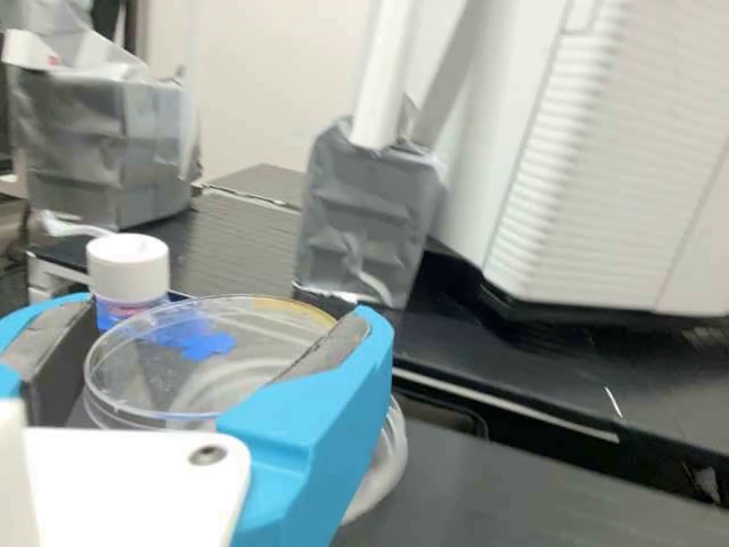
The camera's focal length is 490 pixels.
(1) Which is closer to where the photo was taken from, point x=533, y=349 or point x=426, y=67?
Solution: point x=533, y=349
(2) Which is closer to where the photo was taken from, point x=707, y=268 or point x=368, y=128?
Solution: point x=368, y=128
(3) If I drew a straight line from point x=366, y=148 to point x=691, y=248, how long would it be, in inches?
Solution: 9.6
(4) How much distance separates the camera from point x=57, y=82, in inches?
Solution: 14.5
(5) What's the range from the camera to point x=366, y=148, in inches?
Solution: 13.1
